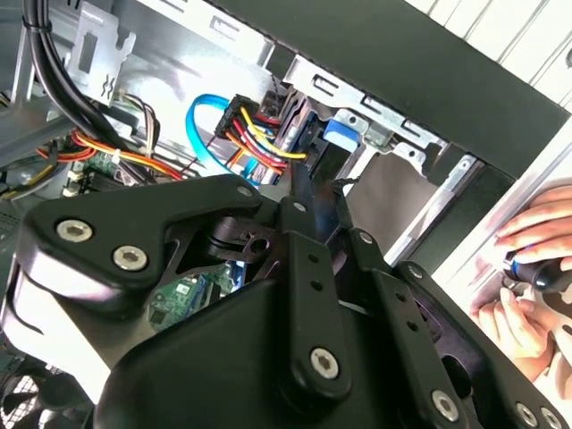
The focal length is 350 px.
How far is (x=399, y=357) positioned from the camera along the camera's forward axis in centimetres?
7.6

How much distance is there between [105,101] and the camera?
259 mm

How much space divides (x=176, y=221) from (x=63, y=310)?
3.0cm

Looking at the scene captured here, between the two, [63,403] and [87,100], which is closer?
[87,100]

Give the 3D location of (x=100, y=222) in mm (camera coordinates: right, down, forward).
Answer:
(-39, 2, 74)

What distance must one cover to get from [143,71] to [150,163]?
11.2 cm

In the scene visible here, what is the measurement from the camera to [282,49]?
14.4 centimetres

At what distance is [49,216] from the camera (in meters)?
0.069

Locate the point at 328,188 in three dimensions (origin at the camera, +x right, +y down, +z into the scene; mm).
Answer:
(19, -11, 156)

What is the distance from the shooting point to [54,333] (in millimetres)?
70

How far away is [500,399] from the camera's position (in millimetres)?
81

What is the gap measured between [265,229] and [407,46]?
95mm

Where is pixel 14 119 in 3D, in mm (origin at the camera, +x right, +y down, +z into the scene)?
(-165, -57, 213)

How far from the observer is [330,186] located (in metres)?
0.156

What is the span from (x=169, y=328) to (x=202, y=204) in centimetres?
3.8

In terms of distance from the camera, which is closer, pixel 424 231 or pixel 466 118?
pixel 466 118

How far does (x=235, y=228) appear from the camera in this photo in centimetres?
10.8

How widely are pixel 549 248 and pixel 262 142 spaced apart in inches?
12.69

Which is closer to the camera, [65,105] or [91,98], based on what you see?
[65,105]

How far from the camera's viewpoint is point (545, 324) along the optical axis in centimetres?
39.4

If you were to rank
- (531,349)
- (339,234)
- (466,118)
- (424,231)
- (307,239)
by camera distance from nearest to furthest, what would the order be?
(307,239)
(339,234)
(466,118)
(424,231)
(531,349)

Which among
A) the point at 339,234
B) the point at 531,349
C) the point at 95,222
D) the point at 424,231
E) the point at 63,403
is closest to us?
the point at 95,222

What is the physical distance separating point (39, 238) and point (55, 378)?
0.366 m
